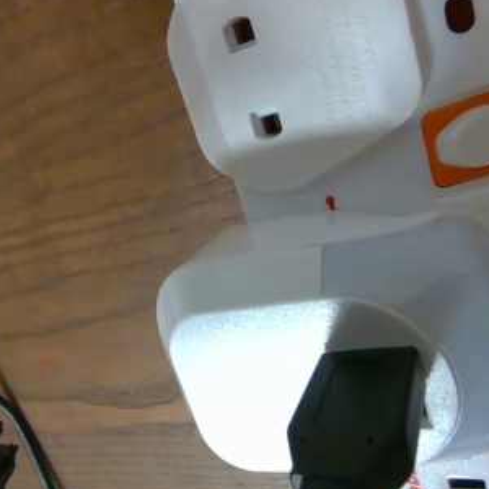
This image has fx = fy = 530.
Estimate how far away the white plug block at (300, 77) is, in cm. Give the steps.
Actual size ~ 4.9 cm
Endpoints: (176, 77), (421, 77)
Apparent size = 421 - 176 = 245 px
Depth = focal length * actual size / apparent size = 530 * 4.9 / 245 = 10.6 cm
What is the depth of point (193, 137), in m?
0.15
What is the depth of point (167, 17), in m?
0.14
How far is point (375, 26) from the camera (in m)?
0.10
